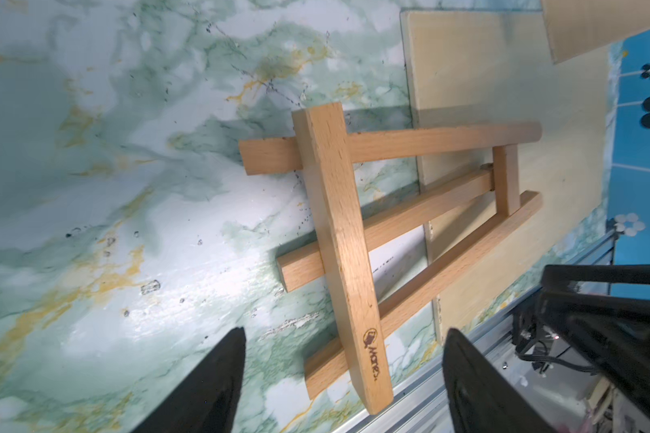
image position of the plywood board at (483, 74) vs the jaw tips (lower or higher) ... Higher
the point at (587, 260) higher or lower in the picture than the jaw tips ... Higher
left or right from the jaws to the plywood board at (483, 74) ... Right
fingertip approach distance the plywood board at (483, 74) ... 24.0 cm
